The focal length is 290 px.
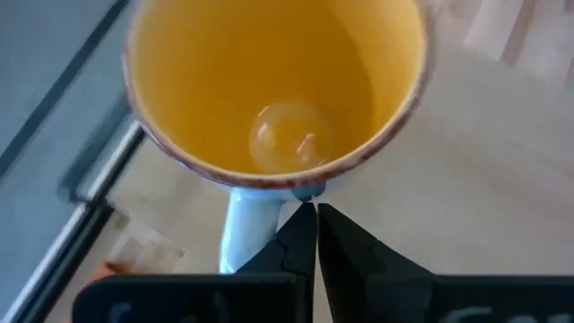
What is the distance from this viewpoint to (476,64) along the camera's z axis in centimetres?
19.3

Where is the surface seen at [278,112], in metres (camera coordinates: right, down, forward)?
(-0.005, -0.024, 0.134)

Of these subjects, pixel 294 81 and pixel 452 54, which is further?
pixel 452 54

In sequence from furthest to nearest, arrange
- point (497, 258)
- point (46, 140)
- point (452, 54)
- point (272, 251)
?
point (46, 140), point (452, 54), point (497, 258), point (272, 251)

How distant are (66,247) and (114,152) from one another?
0.695ft

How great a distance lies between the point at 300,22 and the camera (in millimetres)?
107

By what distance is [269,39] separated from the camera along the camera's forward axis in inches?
4.38

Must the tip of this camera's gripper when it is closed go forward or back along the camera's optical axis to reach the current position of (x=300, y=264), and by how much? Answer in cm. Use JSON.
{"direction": "back", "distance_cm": 4.8}

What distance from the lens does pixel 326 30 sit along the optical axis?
0.11m

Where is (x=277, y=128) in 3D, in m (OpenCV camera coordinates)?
(-0.005, -0.016, 0.134)

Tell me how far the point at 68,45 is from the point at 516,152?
182.6cm

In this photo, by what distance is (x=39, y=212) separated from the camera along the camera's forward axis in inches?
46.18

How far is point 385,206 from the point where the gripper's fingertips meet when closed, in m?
0.08

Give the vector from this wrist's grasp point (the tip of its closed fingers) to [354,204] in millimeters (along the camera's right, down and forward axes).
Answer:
(29, 5, 67)

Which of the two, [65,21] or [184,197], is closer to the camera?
[184,197]

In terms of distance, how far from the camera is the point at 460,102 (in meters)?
0.19

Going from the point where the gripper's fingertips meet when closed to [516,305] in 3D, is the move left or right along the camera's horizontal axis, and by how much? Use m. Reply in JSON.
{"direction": "right", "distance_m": 0.018}

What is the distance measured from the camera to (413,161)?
7.10 inches

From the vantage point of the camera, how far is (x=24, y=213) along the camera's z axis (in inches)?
46.36

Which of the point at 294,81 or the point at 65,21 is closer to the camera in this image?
the point at 294,81

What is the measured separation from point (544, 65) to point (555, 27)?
5.8 centimetres

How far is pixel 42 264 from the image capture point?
0.30 meters

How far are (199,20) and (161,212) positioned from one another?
0.412 ft

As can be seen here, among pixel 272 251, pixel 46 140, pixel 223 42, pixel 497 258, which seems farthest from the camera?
pixel 46 140

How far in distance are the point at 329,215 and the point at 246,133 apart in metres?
0.06

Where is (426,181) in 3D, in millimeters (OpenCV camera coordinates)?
(84, 11, 177)

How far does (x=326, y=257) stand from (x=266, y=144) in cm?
6.3
